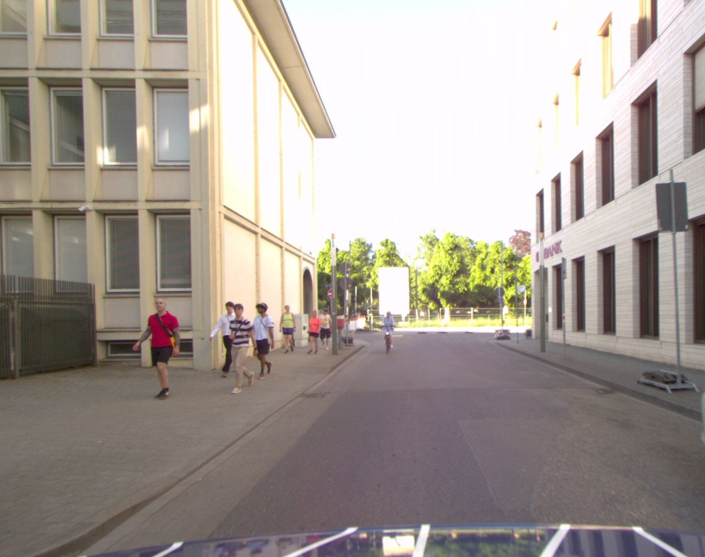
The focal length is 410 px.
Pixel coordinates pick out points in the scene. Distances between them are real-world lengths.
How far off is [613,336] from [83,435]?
14.1m

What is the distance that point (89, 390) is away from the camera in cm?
918

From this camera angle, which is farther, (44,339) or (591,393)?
(44,339)

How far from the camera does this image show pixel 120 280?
1490 centimetres

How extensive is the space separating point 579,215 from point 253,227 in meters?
12.5

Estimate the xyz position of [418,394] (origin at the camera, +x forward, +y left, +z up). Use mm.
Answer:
(8384, -1450, -2446)

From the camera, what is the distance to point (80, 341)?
11.4 m

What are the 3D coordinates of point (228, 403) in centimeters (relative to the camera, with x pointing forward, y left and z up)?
(833, 227, -243)

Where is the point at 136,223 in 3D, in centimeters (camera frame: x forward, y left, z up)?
(1171, 517, 131)

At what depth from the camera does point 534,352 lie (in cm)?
1462

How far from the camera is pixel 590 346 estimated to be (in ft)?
45.7

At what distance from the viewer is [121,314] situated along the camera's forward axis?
11865mm

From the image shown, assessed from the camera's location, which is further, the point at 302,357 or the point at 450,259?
the point at 450,259

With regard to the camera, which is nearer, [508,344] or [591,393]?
[591,393]

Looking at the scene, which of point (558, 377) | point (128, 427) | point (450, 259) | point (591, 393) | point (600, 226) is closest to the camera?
point (128, 427)

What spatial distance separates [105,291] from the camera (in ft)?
39.6

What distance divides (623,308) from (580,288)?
422cm

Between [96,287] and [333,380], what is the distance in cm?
643

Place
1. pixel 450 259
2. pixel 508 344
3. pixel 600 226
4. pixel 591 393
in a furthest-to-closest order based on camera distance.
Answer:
pixel 450 259
pixel 508 344
pixel 600 226
pixel 591 393

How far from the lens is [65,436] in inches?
243

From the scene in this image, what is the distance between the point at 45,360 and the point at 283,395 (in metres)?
5.34

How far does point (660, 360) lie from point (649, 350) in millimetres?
576

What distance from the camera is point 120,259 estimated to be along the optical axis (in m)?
14.9
